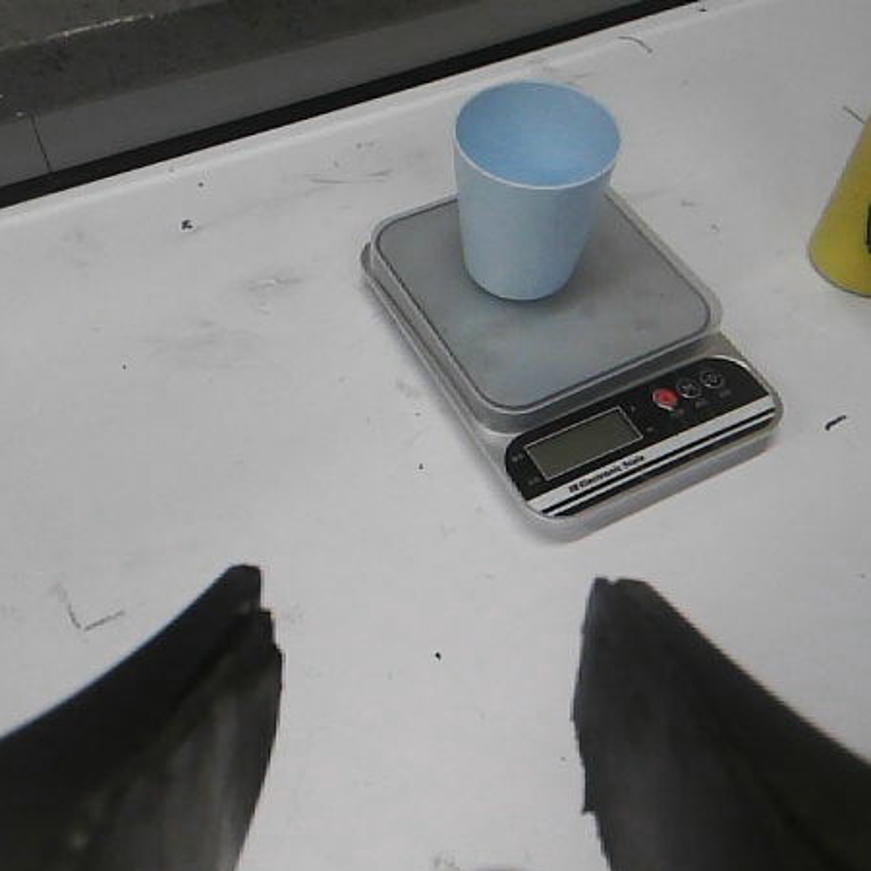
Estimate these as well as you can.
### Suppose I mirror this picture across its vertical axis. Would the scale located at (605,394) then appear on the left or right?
left

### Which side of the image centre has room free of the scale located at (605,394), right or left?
left

